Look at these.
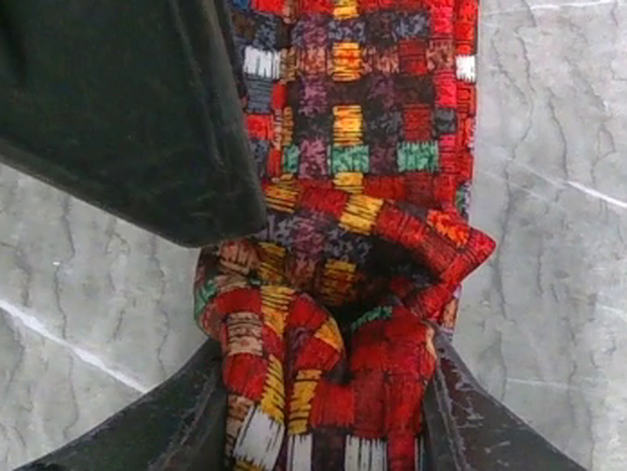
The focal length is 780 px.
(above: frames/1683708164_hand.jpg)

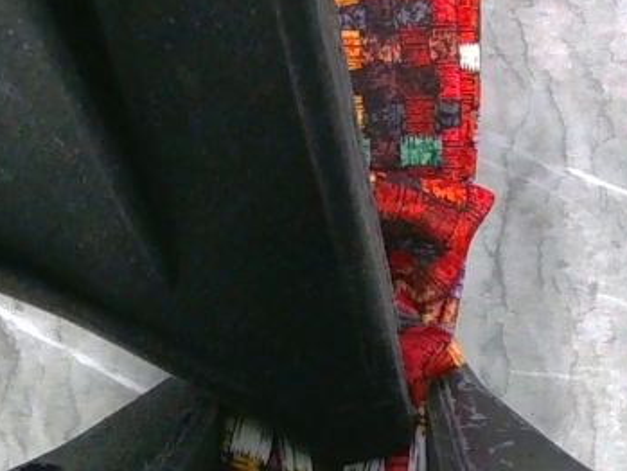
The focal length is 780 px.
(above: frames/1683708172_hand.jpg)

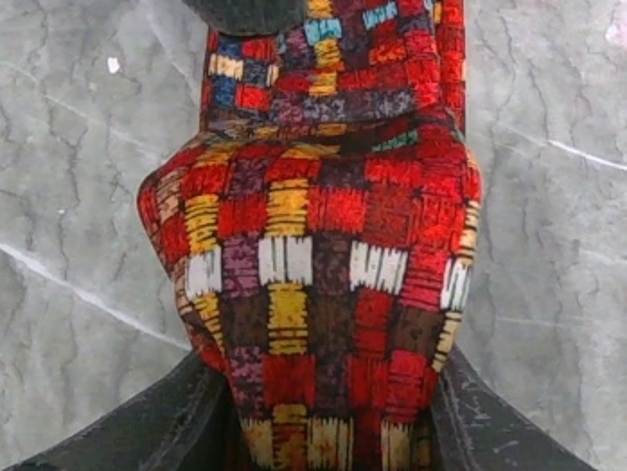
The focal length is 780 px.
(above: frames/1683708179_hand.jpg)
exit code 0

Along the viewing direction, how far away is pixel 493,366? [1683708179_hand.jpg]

From the look of it, pixel 493,366 is 0.153 metres from the camera.

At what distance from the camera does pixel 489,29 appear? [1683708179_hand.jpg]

Looking through the camera, pixel 489,29 is about 0.184 metres away.

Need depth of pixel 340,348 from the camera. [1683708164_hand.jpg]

From the look of it, pixel 340,348 is 0.122 metres from the camera.

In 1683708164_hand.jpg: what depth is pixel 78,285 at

The camera depth at pixel 78,285 is 0.164 metres.

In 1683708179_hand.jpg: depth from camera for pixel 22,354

Looking through the camera, pixel 22,354 is about 0.160 metres away.

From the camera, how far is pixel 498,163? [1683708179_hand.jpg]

Pixel 498,163 appears at a camera distance of 0.170 metres.

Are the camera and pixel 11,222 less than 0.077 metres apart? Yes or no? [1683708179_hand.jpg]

No.

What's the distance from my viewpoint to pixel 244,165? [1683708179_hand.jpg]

Pixel 244,165 appears at a camera distance of 0.108 metres.

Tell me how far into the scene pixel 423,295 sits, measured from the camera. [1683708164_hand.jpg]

The z-distance from the camera to pixel 423,295 is 0.132 metres.

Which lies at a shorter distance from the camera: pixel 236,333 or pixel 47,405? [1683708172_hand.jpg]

Between pixel 236,333 and pixel 47,405, the one that comes first in depth is pixel 236,333.

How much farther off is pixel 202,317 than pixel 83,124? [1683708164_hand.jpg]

Pixel 202,317 is farther from the camera than pixel 83,124 by 0.031 metres.

